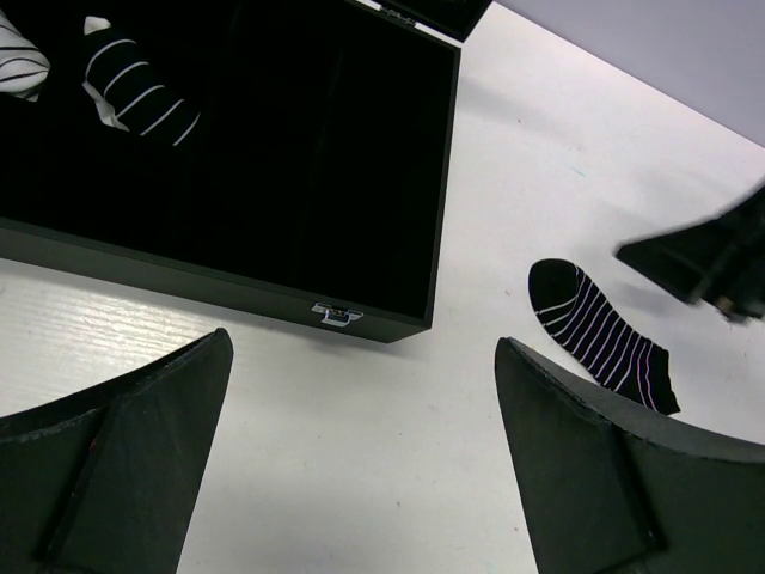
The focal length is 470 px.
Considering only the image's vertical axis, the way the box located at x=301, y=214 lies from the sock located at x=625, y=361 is up.
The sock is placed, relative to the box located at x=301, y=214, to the right in this shot.
